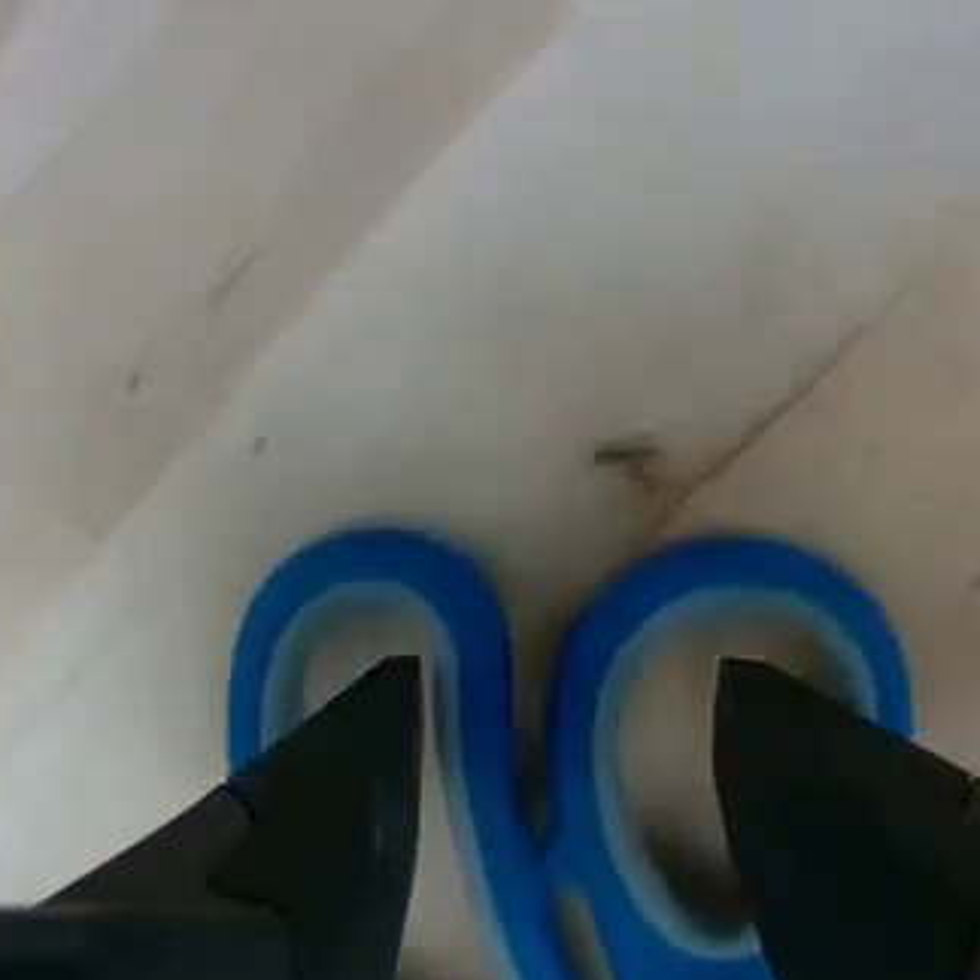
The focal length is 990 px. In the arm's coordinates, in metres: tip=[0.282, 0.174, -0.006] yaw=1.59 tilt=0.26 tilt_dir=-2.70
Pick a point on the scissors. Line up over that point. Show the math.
Scissors: at (690, 972)
Going straight down, the gripper lands at: (587, 704)
Error right in the image: about 0.011 m
Error up in the image: about -0.027 m
Image right, in the arm's axes = (cos(yaw), sin(yaw)) = (cos(1.59), sin(1.59)) = (-0.019, 1.000)
Image up, in the arm's axes = (-sin(yaw), cos(yaw)) = (-1.000, -0.019)
Move = error right * image right + error up * image up = 0.011 * (-0.019, 1.000) + (-0.027) * (-1.000, -0.019) = (0.027, 0.012) m
Target = tip + move = (0.282, 0.174) + (0.027, 0.012) = (0.309, 0.186) m
Distance to move = sqrt(0.027^2 + 0.012^2) = 0.030 m
Lined up already (within 0.02 m)? 0.030 >= 0.02, so no
